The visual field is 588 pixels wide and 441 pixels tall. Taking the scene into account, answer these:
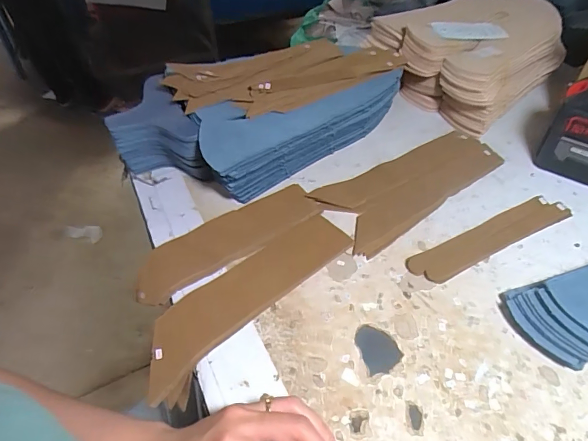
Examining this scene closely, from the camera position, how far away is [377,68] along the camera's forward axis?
524 mm

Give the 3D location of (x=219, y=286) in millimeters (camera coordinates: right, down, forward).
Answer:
(-72, 64, 392)

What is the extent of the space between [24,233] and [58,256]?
25.5 cm

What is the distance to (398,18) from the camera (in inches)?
22.79

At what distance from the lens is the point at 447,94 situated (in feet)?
1.752

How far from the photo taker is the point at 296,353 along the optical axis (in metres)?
0.347

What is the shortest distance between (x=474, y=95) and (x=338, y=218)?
24.9 cm

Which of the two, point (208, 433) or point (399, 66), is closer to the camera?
point (208, 433)

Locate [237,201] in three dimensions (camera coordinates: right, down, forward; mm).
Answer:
(-66, -23, 466)

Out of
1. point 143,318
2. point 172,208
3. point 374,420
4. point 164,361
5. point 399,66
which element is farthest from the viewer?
point 143,318

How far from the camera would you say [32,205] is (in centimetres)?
188.8

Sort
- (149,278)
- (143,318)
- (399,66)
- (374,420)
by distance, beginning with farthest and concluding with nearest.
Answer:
(143,318)
(399,66)
(149,278)
(374,420)

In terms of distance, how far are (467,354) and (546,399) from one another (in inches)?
2.54

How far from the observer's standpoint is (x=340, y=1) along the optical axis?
1232 millimetres

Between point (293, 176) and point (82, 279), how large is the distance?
1.348 m

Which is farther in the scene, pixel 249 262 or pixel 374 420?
pixel 249 262

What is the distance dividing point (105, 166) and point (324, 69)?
5.263 ft

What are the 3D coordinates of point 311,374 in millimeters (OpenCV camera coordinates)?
(15, 128, 335)

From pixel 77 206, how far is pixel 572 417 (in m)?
1.909

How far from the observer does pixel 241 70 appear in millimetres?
513

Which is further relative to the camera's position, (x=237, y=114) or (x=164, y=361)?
(x=237, y=114)

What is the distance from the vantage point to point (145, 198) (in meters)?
0.480

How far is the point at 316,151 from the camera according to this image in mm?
497
